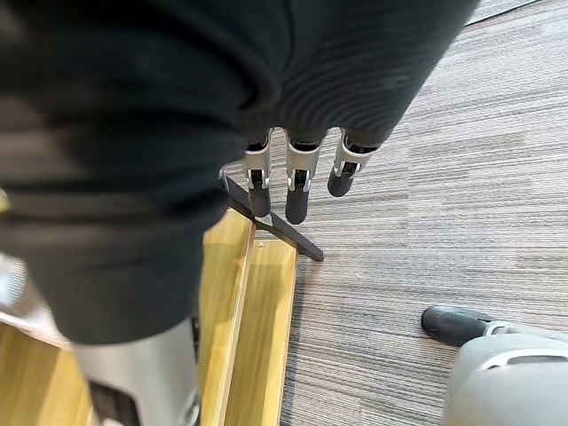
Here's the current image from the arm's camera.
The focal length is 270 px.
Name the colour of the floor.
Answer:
Streaky light grey
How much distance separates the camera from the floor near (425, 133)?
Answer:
about 23.8 in
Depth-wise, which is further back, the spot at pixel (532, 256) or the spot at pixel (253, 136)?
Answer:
the spot at pixel (532, 256)
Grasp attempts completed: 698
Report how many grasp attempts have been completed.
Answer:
698 grasp attempts
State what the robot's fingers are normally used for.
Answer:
Gripping and holding objects
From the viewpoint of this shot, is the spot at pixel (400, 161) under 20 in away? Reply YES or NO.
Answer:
NO
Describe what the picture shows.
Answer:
A close-up wrist view shows black and silver robotic fingers above light brown slats and a streaky grey floor, with a pale object with a dark tip at the lower right.
